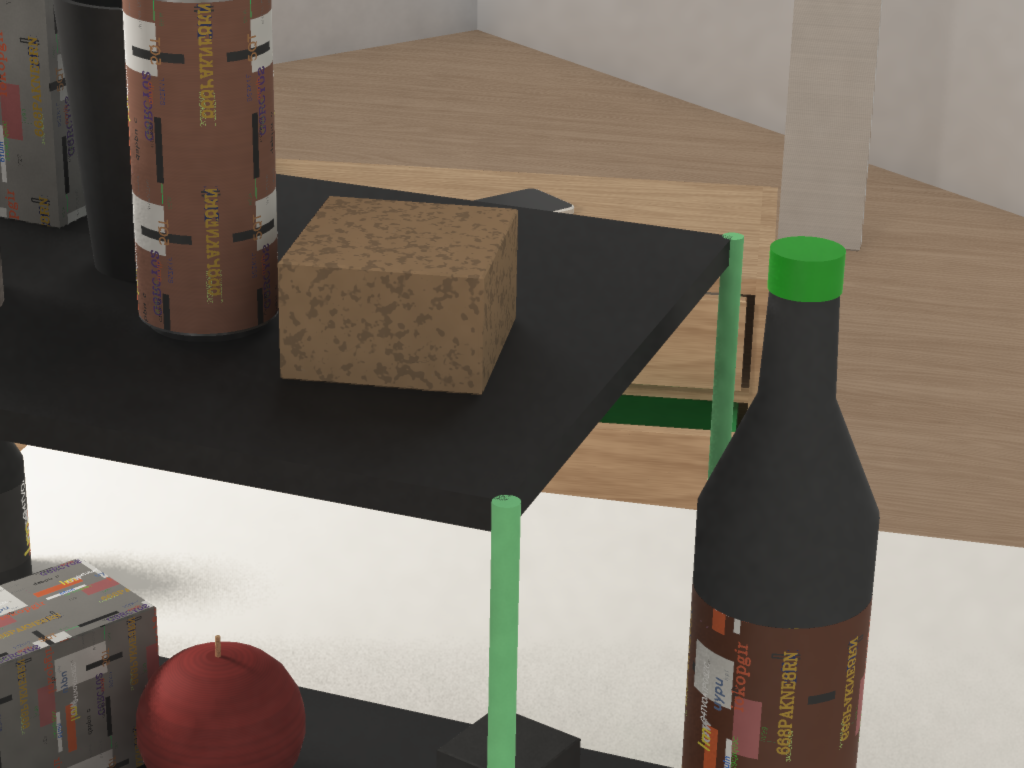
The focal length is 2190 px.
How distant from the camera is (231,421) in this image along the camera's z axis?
751 millimetres

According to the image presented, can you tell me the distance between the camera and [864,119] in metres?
3.491

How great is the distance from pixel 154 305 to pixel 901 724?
0.488 m

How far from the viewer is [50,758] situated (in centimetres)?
100.1

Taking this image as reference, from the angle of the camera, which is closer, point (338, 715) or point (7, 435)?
point (7, 435)

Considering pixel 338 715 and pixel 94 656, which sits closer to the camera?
pixel 94 656

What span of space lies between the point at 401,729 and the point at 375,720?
1.5 cm

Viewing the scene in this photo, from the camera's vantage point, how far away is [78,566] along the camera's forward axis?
1.050 metres

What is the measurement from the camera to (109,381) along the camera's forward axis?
30.73 inches

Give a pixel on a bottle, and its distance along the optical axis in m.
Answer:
(784, 549), 0.881 m

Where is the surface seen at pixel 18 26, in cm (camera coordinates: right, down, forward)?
(-20.3, -14.7, 90.1)

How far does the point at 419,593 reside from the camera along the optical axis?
122.7 centimetres

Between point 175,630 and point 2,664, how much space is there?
222 millimetres

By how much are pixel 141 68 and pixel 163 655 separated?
462 millimetres

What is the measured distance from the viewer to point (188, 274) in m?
0.801

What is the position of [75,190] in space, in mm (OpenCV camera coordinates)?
(-186, -83, 934)

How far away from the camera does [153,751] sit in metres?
0.983

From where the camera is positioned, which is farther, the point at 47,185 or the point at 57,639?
the point at 57,639
